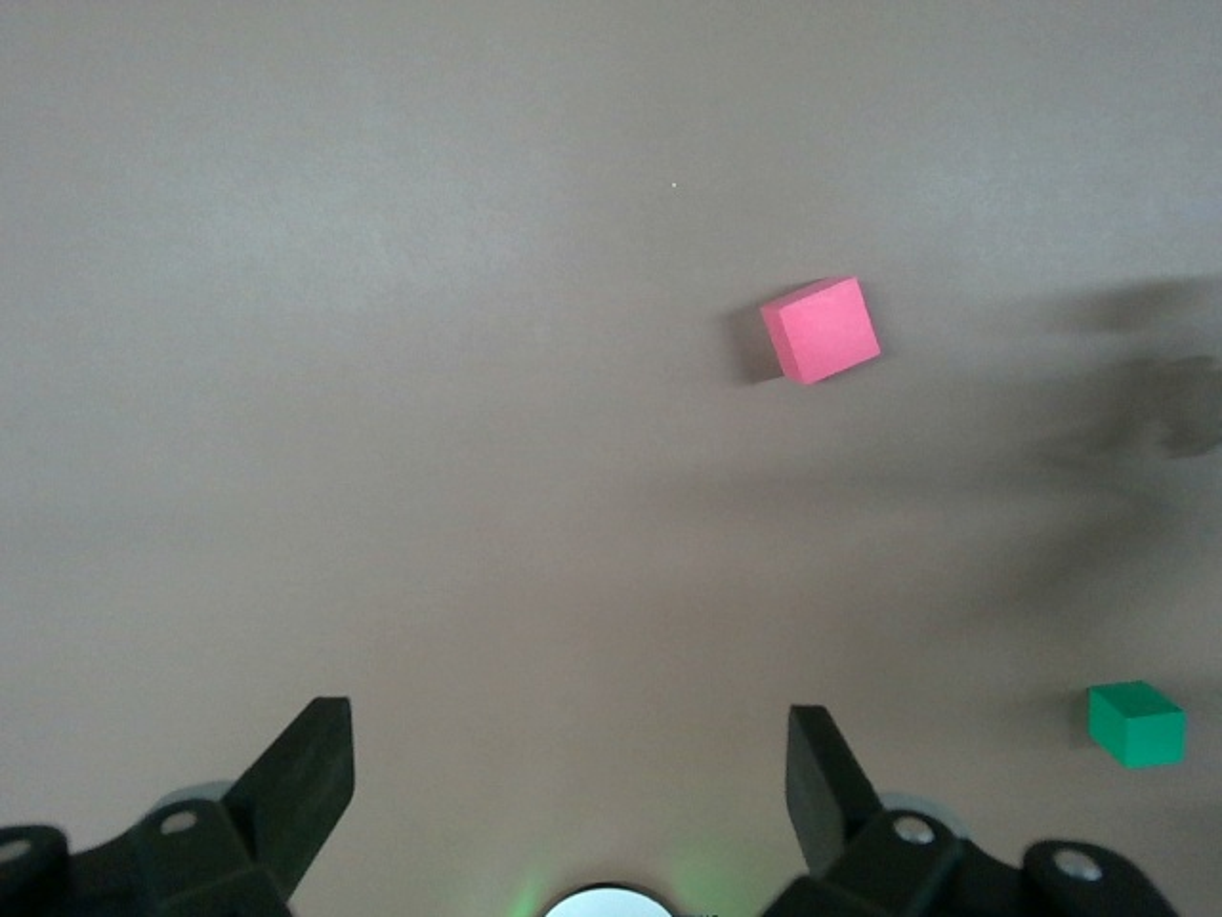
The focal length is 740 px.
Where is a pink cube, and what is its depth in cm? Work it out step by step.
Pixel: (821, 329)
Endpoints: (774, 347), (867, 313)
Apparent size = √((867 − 774)² + (347 − 313)²) = 99 px
True size ≈ 7.0 cm
Distance = focal length × true size / apparent size = 740 × 7.0 / 99 = 52.3 cm
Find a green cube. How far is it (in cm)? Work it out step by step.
Pixel: (1138, 725)
Endpoints: (1137, 682), (1137, 767)
Apparent size = 767 − 682 = 85 px
True size ≈ 7.2 cm
Distance = focal length × true size / apparent size = 740 × 7.2 / 85 = 62.7 cm
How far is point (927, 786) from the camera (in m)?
0.685
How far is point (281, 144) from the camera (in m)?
0.548
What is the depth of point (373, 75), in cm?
53.8
